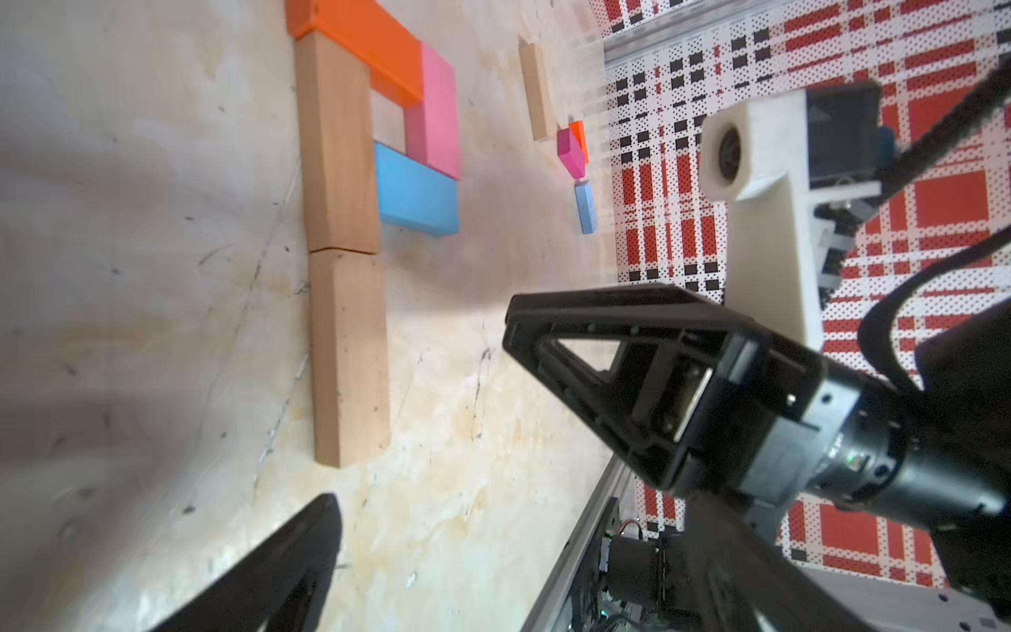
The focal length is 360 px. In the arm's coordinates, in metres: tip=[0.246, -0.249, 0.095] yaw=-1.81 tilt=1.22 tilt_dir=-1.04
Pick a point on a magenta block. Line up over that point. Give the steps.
Magenta block: pixel (429, 119)
Spot straight below the gripper: (312, 483)
Offset right in the picture ≈ 0.027 m
Offset up in the picture ≈ 0.161 m
Picture right, in the arm's axes = (cos(yaw), sin(yaw)) = (cos(-1.81), sin(-1.81)) = (-0.237, -0.972)
Picture up, in the arm's axes = (-sin(yaw), cos(yaw)) = (0.972, -0.237)
Move = offset right × picture right + offset up × picture up = 0.027 × (-0.237, -0.972) + 0.161 × (0.972, -0.237) = (0.150, -0.064) m
New position = tip + move = (0.246, -0.249) + (0.150, -0.064) = (0.396, -0.313) m
Distance to move = √(0.150² + (-0.064)²) = 0.163 m
Lined up before moving (within 0.02 m)? 0.163 ≥ 0.02, so no
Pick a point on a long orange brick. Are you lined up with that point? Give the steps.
Long orange brick: pixel (356, 22)
Spot straight below the gripper: (312, 483)
Offset right in the picture ≈ -0.021 m (measured in the arm's xy plane; from this camera angle, the point appears right of the landing spot)
Offset up in the picture ≈ 0.167 m
Picture right, in the arm's axes = (cos(yaw), sin(yaw)) = (cos(-1.81), sin(-1.81)) = (-0.237, -0.972)
Picture up, in the arm's axes = (-sin(yaw), cos(yaw)) = (0.972, -0.237)
Move = offset right × picture right + offset up × picture up = -0.021 × (-0.237, -0.972) + 0.167 × (0.972, -0.237) = (0.167, -0.019) m
New position = tip + move = (0.246, -0.249) + (0.167, -0.019) = (0.413, -0.268) m
Distance to move = √(0.167² + (-0.019)²) = 0.168 m
Lined up (within 0.02 m)? 0.168 ≥ 0.02, so no
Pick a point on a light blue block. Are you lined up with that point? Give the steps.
Light blue block: pixel (584, 191)
Spot straight below the gripper: (312, 483)
Offset right in the picture ≈ 0.316 m
Offset up in the picture ≈ 0.278 m
Picture right, in the arm's axes = (cos(yaw), sin(yaw)) = (cos(-1.81), sin(-1.81)) = (-0.237, -0.972)
Picture up, in the arm's axes = (-sin(yaw), cos(yaw)) = (0.972, -0.237)
Move = offset right × picture right + offset up × picture up = 0.316 × (-0.237, -0.972) + 0.278 × (0.972, -0.237) = (0.195, -0.373) m
New position = tip + move = (0.246, -0.249) + (0.195, -0.373) = (0.441, -0.622) m
Distance to move = √(0.195² + (-0.373)²) = 0.421 m
Lined up (within 0.02 m)? 0.421 ≥ 0.02, so no
